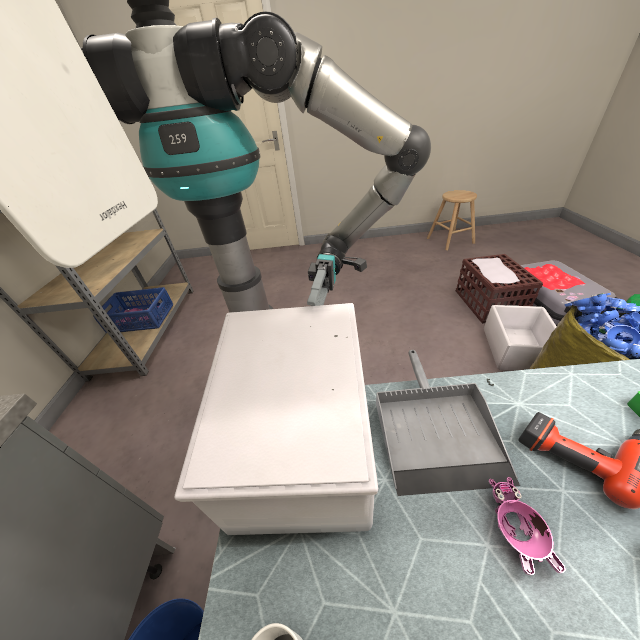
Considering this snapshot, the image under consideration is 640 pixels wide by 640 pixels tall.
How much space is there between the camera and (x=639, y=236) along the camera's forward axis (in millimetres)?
2320

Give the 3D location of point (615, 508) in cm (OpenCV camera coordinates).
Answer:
(54.0, 34.4, 51.4)

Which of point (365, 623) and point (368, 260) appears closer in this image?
point (365, 623)

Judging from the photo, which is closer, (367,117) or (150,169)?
(367,117)

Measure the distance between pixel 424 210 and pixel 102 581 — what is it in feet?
10.982

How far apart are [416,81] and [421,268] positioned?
151.2 cm

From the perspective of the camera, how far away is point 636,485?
1.625 ft

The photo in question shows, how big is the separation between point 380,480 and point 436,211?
3026 millimetres

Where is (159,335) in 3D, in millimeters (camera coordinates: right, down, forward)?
(-1148, 111, 2014)

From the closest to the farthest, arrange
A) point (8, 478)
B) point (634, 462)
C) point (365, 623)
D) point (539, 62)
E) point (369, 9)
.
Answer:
point (365, 623), point (634, 462), point (8, 478), point (369, 9), point (539, 62)

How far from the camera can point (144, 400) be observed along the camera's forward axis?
167.4 centimetres

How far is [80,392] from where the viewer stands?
1.773m

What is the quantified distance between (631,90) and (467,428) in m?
3.427

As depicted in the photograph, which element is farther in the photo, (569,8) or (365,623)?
(569,8)

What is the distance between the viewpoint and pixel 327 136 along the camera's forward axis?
2.520 metres

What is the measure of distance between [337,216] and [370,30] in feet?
4.569

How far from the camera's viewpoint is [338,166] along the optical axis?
2.675 meters

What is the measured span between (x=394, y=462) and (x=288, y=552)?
26.5 cm

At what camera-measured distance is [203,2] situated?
1988 millimetres

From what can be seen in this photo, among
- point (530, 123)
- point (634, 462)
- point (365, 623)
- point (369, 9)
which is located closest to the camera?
point (365, 623)

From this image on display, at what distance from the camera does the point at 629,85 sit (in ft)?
7.485

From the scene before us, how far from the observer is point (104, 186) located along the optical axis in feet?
0.839

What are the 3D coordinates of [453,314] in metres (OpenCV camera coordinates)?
(0.947, -0.039, 1.997)
